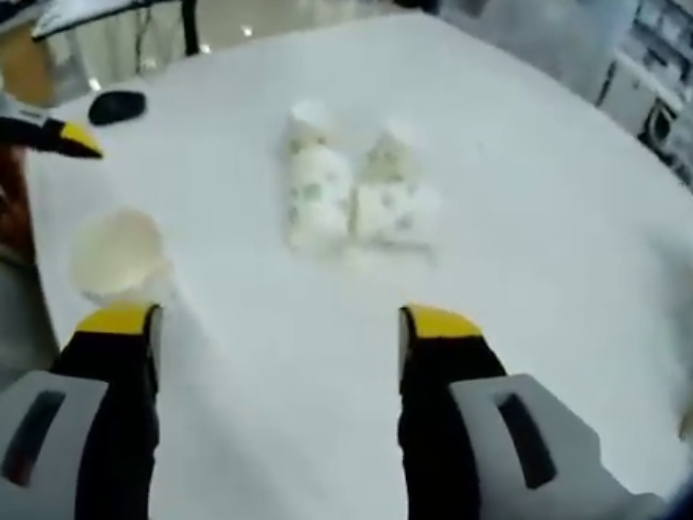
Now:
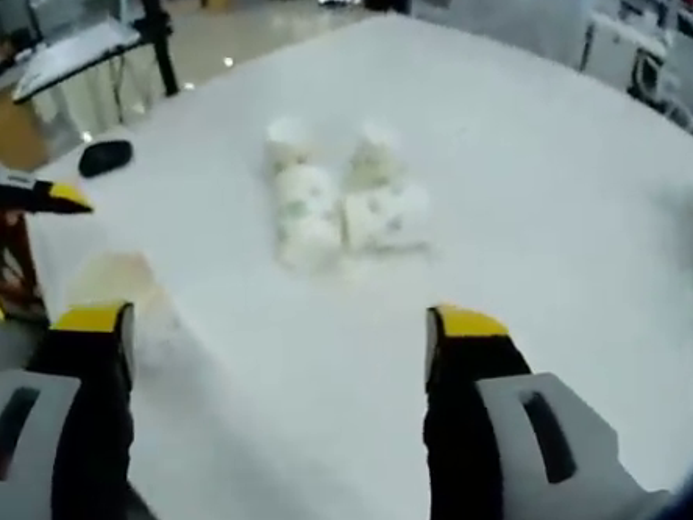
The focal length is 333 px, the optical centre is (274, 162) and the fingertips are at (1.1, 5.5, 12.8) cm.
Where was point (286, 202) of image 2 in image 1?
[301, 183]
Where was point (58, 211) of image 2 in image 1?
[66, 153]
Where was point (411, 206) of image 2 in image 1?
[422, 206]
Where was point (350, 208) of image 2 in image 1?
[362, 199]
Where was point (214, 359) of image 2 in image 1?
[208, 337]
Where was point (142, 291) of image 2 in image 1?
[148, 259]
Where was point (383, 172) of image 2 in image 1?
[400, 169]
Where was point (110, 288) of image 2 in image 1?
[115, 250]
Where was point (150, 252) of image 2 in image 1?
[158, 214]
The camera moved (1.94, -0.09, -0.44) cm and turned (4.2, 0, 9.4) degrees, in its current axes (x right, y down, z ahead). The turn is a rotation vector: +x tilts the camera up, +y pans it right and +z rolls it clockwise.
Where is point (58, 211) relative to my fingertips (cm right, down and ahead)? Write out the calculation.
In image 1: (66, 153)
Lens distortion: too large to triangulate
Depth by eye: about 25.6 cm
Right of the camera: about -19.9 cm
Down from the camera: about 4.5 cm
From the fingertips = (right, down, depth) - fingertips = (-19.9, 4.5, 25.6) - (1.1, 5.5, 12.8) = (-21.0, -1.0, 12.8) cm
Between the fingers? no
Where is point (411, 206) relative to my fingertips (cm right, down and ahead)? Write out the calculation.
In image 1: (422, 206)
Lens distortion: too large to triangulate
Depth by eye: about 27.0 cm
Right of the camera: about 11.8 cm
Down from the camera: about 3.8 cm
From the fingertips = (right, down, depth) - fingertips = (11.8, 3.8, 27.0) - (1.1, 5.5, 12.8) = (10.7, -1.7, 14.2) cm
Between the fingers? no
